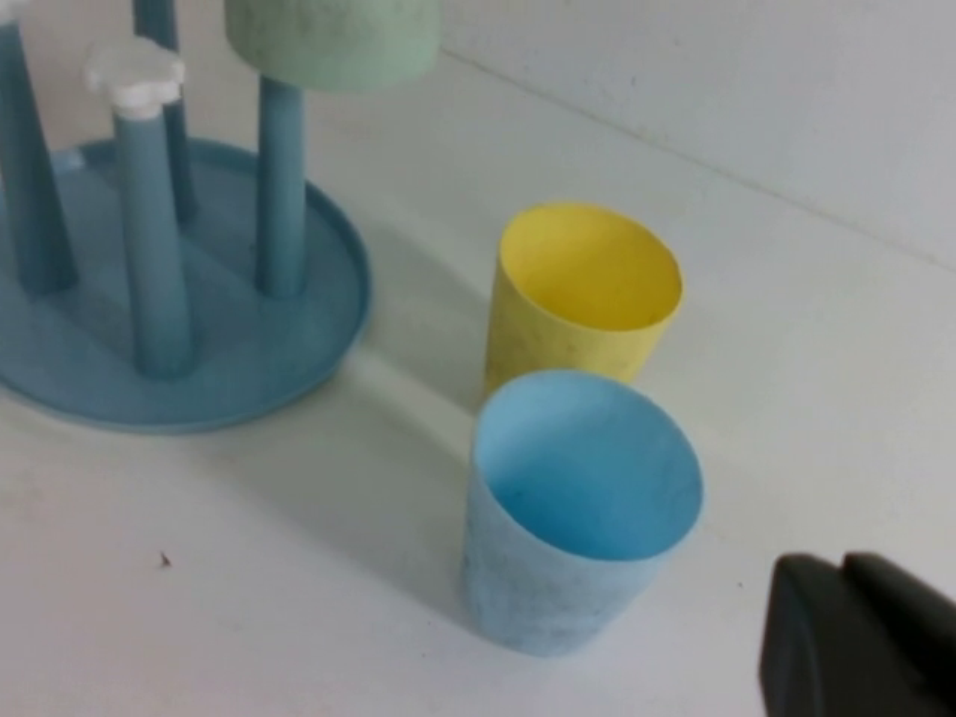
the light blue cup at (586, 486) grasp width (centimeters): 7.3
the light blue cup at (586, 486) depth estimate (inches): 13.8
